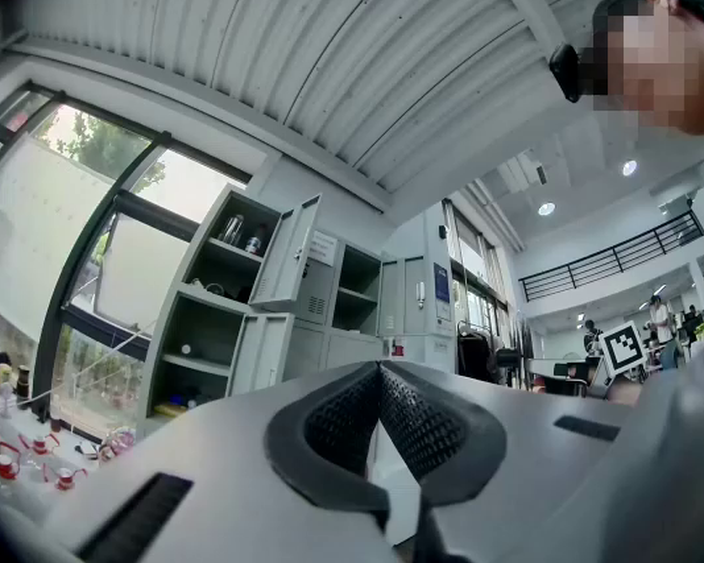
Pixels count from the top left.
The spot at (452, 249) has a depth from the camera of 3.25 m.
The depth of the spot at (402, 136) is 1.36 m.
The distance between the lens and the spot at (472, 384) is 0.07 m.
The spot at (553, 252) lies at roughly 4.22 m from the camera.
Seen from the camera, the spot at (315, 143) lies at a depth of 1.54 m.
